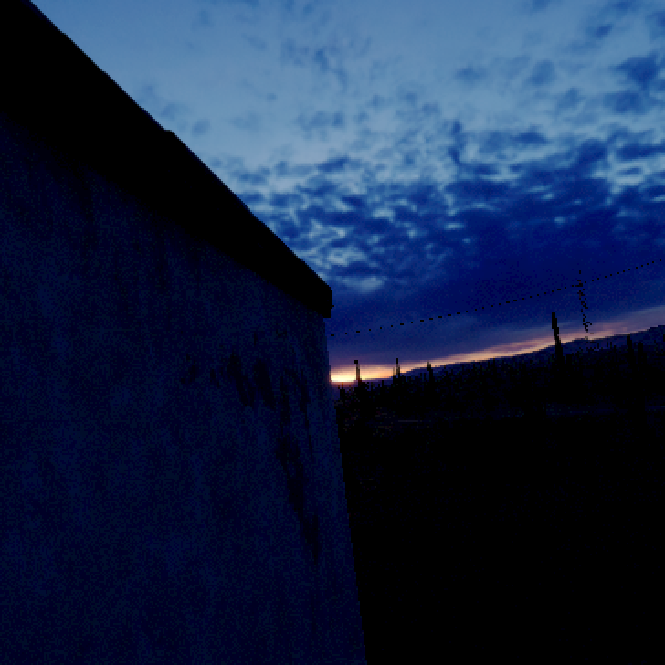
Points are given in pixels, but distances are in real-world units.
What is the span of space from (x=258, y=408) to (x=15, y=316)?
66.9 inches

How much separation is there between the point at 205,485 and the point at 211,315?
0.71 metres

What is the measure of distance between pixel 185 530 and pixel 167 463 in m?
0.25

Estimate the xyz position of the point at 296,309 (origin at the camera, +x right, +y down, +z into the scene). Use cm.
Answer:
(-25, -16, 416)

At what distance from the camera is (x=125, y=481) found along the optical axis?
1718 mm

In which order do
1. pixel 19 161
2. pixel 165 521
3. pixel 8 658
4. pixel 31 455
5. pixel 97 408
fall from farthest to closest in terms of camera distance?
1. pixel 165 521
2. pixel 97 408
3. pixel 19 161
4. pixel 31 455
5. pixel 8 658

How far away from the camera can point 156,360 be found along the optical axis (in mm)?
2006

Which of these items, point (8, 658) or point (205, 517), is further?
point (205, 517)

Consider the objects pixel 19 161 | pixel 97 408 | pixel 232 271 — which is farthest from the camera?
pixel 232 271

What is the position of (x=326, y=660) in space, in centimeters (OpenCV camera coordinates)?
(-4, 199, 356)

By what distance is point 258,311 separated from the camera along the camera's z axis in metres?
3.24

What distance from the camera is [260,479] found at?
2.86 metres

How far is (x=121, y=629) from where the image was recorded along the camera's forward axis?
1597 mm

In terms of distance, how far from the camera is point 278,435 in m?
3.27

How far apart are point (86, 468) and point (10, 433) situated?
0.28 metres

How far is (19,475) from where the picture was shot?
1322 mm

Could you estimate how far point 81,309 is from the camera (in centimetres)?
163

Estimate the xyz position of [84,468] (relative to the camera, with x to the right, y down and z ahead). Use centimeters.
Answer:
(-63, 35, 155)

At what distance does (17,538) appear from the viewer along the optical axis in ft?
4.23

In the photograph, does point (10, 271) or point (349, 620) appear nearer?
point (10, 271)

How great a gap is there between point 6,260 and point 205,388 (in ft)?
3.57

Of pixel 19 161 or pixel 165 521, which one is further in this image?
pixel 165 521

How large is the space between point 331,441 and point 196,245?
258cm
